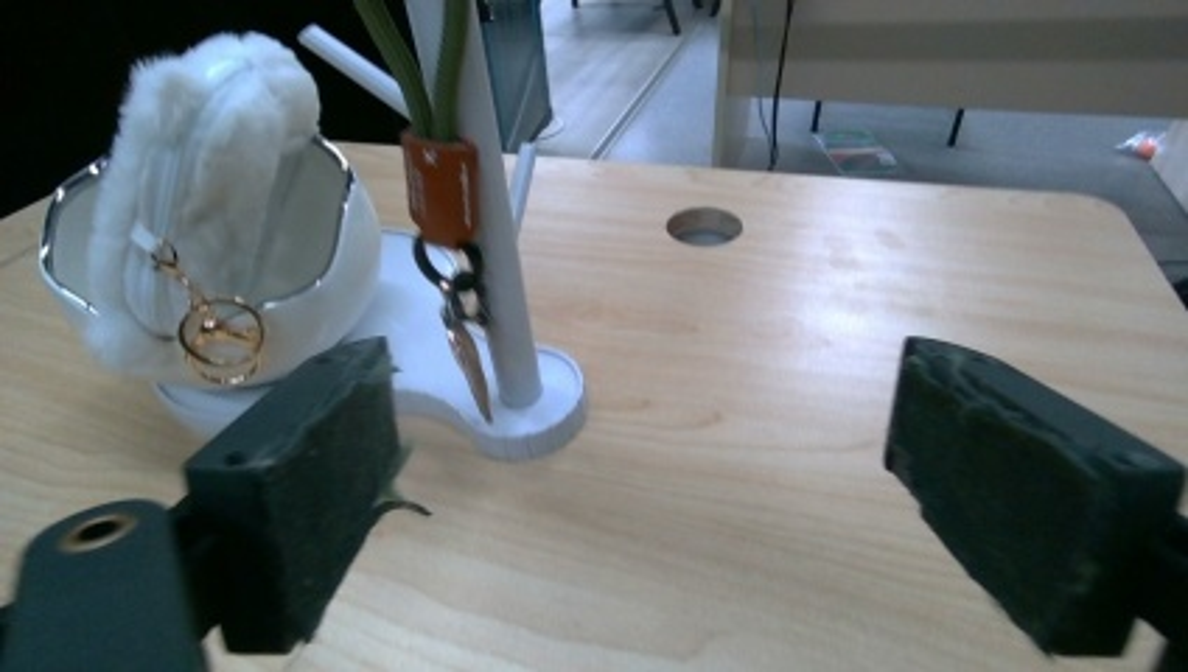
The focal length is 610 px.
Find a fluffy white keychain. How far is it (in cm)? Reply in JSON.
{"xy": [219, 110], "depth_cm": 21.3}
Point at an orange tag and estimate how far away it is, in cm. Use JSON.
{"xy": [438, 161], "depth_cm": 18.5}
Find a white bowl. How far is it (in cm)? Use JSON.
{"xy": [312, 301], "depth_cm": 25.6}
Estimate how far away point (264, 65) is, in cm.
23.5
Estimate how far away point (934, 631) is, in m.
0.200
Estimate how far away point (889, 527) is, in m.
0.230
